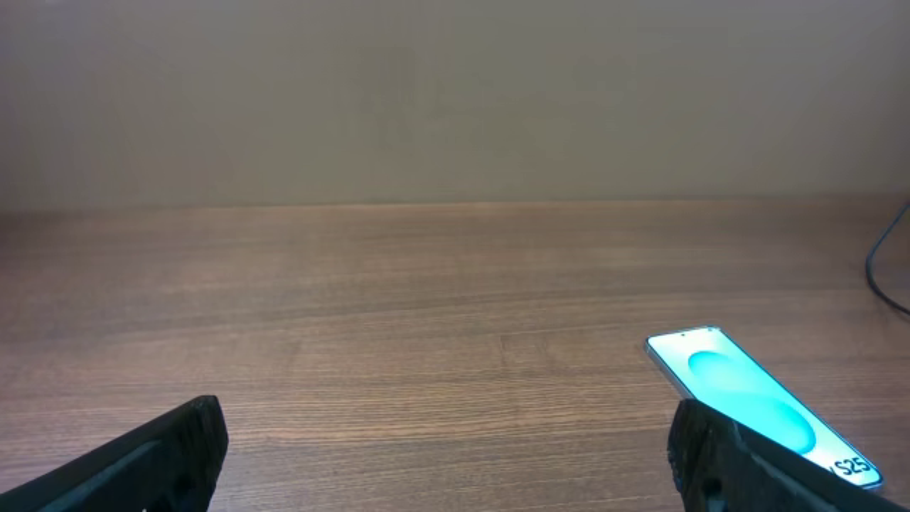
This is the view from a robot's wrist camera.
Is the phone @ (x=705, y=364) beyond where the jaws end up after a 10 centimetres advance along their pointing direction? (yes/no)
Yes
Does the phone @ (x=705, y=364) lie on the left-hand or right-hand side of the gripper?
right
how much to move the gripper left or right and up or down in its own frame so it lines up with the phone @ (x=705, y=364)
18.8 centimetres right, then 15.2 centimetres down
